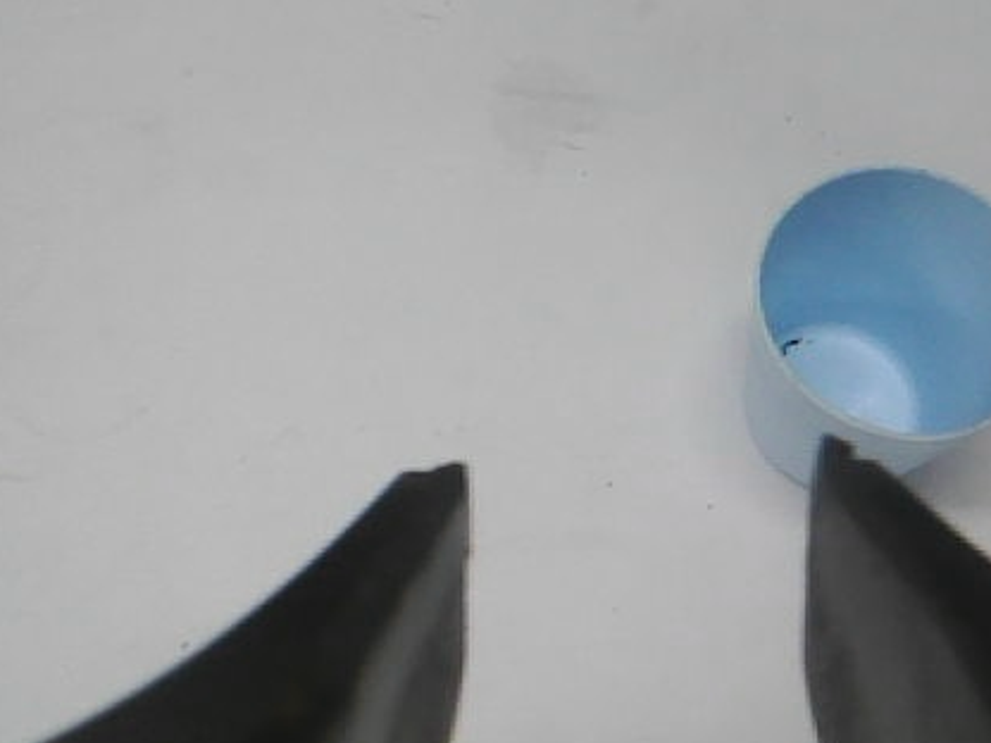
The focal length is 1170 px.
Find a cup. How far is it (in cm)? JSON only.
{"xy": [904, 315], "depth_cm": 35.9}
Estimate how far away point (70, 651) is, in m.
0.318
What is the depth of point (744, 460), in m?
0.357
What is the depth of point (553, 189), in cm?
39.5
